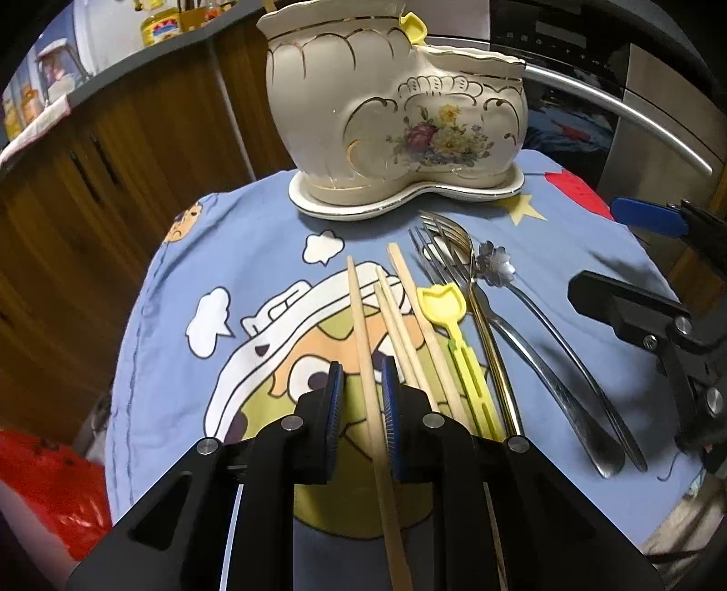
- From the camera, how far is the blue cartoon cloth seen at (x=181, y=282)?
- ~0.170 m
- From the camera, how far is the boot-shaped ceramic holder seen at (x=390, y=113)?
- ~0.120 m
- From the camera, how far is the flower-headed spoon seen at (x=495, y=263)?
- ~0.158 m
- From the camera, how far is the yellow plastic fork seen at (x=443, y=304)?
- ~0.144 m
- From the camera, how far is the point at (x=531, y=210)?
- ~0.188 m
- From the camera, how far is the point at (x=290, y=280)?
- ~0.166 m
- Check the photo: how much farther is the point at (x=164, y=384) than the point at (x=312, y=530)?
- ~0.041 m
